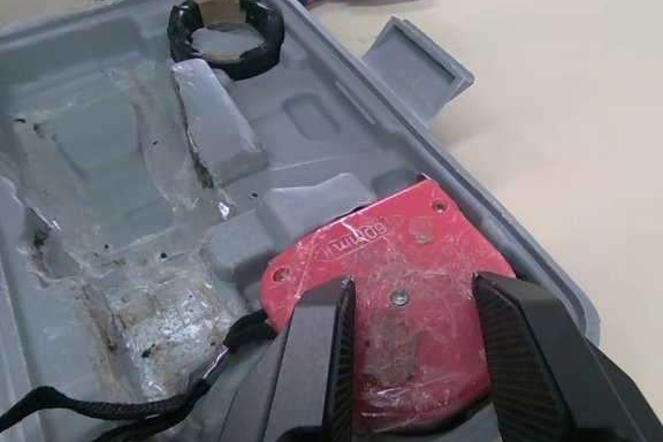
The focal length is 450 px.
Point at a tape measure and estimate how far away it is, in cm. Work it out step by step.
Pixel: (391, 245)
Edge pixels: (328, 225), (482, 394)
Apparent size = sqrt((482 - 328)^2 + (394 - 225)^2) = 229 px
Real size: about 5.5 cm
Depth = focal length * real size / apparent size = 450 * 5.5 / 229 = 10.8 cm
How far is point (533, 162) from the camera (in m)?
0.154
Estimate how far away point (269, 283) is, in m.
0.109
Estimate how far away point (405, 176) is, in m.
0.138
